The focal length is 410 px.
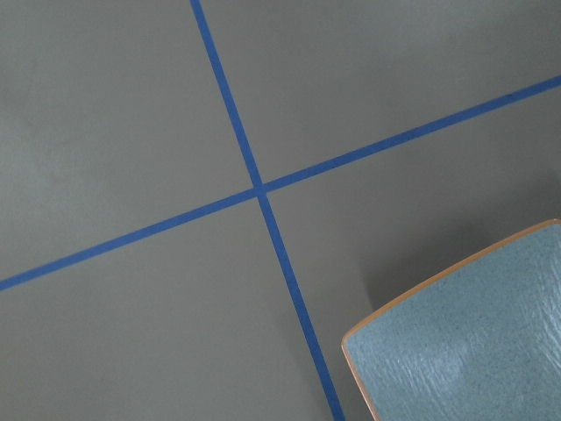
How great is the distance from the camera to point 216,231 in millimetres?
413

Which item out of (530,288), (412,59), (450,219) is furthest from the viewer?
(412,59)

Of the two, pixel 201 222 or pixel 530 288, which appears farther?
pixel 201 222

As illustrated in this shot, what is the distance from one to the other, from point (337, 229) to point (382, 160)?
0.271ft

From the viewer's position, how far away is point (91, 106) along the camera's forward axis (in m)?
0.444

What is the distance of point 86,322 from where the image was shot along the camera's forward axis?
0.410 metres

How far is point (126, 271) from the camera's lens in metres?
0.414

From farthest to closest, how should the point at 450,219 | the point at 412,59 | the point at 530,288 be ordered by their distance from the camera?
the point at 412,59 > the point at 450,219 > the point at 530,288

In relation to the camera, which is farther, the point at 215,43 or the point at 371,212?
the point at 215,43

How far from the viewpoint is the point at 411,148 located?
0.409 metres

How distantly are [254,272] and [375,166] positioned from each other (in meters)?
0.161

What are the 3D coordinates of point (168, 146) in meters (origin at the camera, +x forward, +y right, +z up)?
(0.430, -0.118, 0.070)

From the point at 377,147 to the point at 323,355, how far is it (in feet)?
0.693

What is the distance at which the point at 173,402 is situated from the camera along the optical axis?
0.392m

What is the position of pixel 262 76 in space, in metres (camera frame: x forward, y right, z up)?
(0.433, -0.019, 0.144)

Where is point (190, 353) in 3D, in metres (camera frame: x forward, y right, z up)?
(0.397, -0.088, -0.138)

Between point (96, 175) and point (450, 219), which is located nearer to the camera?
point (450, 219)

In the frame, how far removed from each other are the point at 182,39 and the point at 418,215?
1.029ft

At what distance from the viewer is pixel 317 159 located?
0.415 m

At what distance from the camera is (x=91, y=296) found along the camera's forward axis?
0.414 metres

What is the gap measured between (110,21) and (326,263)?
0.360m

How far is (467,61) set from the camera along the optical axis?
0.417 metres

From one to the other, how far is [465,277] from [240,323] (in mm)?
208
